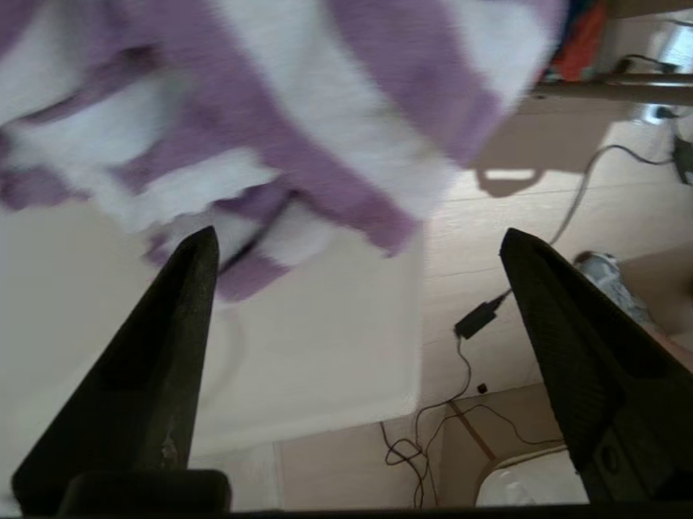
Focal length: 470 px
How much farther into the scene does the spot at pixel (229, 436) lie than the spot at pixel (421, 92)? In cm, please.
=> 10.1cm.
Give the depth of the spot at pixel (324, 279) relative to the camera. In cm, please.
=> 21.6cm.
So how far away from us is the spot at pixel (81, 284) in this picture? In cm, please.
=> 18.7cm.
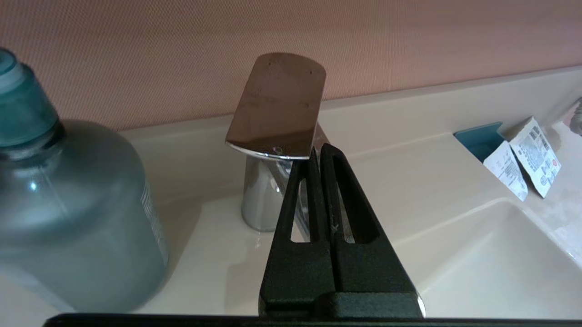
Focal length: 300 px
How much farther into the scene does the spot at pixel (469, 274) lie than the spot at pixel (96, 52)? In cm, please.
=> 16.8cm.
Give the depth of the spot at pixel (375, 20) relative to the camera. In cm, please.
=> 24.4cm.
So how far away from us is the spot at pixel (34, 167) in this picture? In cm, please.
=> 12.4cm.
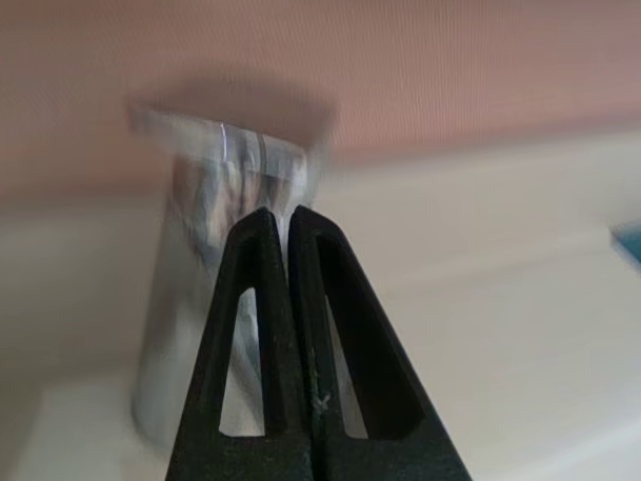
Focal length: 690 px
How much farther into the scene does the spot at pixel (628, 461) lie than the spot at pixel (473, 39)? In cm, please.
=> 5.1cm.
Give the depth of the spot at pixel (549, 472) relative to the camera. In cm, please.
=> 31.0cm.
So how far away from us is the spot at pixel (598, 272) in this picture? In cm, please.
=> 41.6cm.
